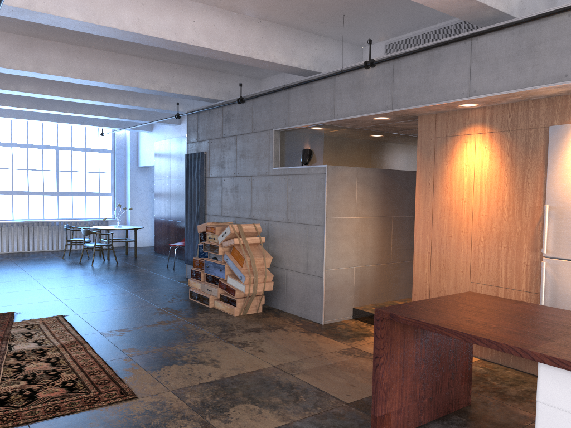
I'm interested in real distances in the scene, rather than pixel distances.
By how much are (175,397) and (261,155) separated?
4409mm

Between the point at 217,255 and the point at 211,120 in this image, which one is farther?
the point at 211,120

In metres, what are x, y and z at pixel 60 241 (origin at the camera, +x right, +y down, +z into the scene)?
(-7.06, 0.47, 14.18)

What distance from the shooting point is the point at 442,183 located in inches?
223

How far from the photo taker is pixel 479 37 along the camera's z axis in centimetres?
471

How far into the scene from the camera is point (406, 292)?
7682 millimetres

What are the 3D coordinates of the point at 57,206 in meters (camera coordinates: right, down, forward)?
(-7.27, -0.53, 14.39)

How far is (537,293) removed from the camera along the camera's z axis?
4.82 meters

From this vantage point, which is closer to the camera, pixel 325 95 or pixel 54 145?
pixel 325 95

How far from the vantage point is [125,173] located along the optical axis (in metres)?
15.4

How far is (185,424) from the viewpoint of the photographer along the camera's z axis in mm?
3729

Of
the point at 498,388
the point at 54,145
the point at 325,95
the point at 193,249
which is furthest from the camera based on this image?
the point at 54,145

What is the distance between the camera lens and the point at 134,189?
49.9 feet

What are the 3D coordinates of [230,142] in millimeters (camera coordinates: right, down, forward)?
(-1314, -1415, 8534)

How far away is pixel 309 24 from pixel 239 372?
444cm

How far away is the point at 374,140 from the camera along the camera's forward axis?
7.32 metres

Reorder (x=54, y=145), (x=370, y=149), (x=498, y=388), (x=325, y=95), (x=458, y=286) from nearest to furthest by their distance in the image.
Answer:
(x=498, y=388) → (x=458, y=286) → (x=325, y=95) → (x=370, y=149) → (x=54, y=145)

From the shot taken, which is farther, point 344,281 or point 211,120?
point 211,120

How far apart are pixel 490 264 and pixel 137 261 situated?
9346 mm

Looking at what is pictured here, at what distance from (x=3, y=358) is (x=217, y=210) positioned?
4512mm

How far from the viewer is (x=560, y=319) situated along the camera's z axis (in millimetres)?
3268

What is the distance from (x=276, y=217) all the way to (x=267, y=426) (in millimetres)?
4108

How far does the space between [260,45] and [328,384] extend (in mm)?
4232
